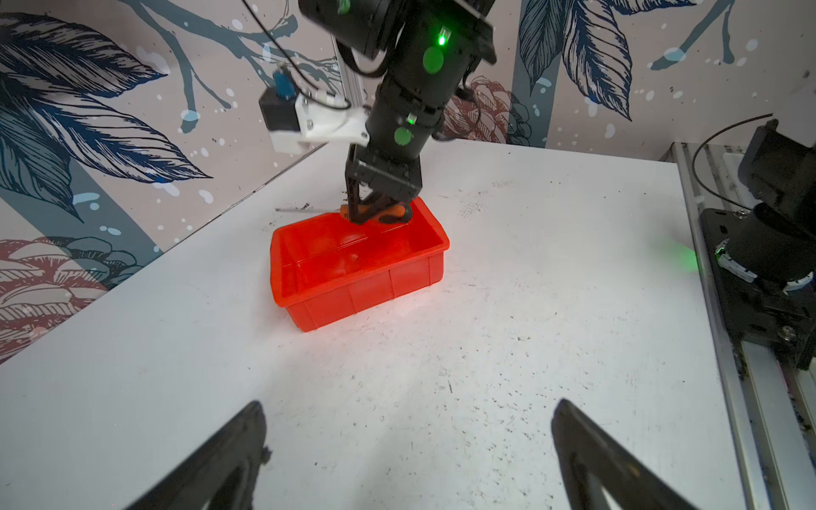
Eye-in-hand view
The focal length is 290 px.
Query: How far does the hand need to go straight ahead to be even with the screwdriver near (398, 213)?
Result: 20 centimetres
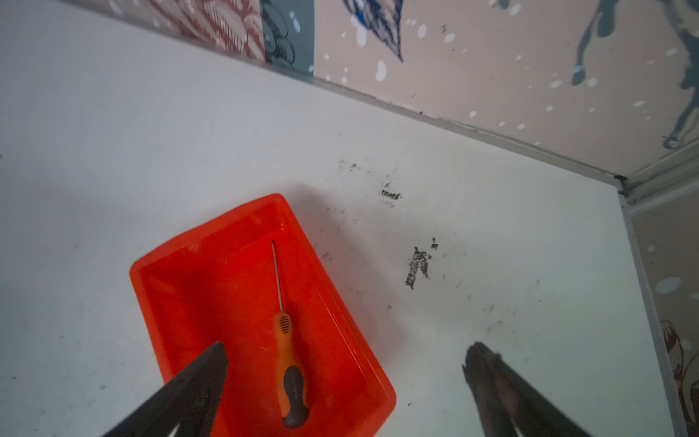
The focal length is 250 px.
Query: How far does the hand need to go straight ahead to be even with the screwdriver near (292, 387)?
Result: 6 centimetres
